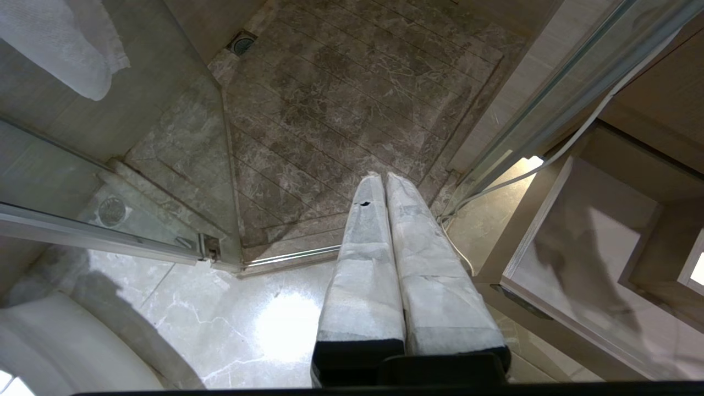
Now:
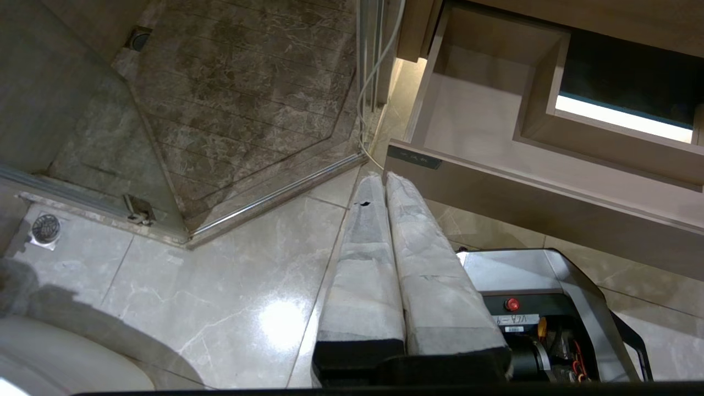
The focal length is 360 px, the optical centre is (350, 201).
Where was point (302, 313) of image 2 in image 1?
hidden
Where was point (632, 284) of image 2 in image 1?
out of view
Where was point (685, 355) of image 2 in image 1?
out of view
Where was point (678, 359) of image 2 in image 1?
out of view
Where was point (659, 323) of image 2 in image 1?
out of view
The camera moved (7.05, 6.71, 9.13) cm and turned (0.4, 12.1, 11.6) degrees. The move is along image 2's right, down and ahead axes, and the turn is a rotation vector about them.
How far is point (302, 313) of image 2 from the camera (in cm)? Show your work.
Same point in image 1: hidden, so can't triangulate
Estimated depth ≈ 55.4 cm
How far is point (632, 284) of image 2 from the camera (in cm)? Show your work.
Same point in image 1: out of view, so can't triangulate
Estimated depth ≈ 64.0 cm
